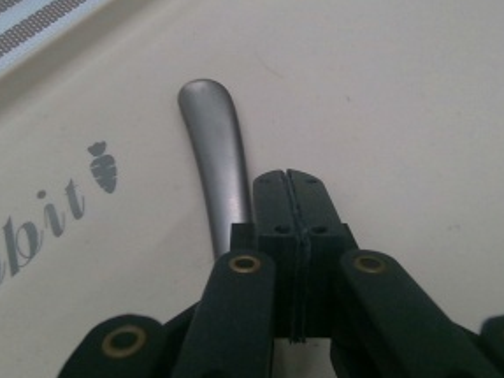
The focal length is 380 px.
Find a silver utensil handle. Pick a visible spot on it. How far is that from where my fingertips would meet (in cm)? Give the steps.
Where the fingertips would meet: at (279, 205), depth ≈ 11.4 cm
Silver utensil handle: at (218, 159), depth ≈ 12.1 cm
Ahead = object depth − fingertip depth = 12.1 − 11.4 = 0.7 cm
Right of the fingertips ≈ -1.8 cm
Down from the fingertips ≈ -1.4 cm
Distance = √(ahead² + right² + down²) = √(0.7² + (-1.8)² + (-1.4)²) = 2.4 cm
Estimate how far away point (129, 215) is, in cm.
11.9
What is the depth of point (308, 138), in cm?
12.8
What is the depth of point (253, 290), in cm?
6.4
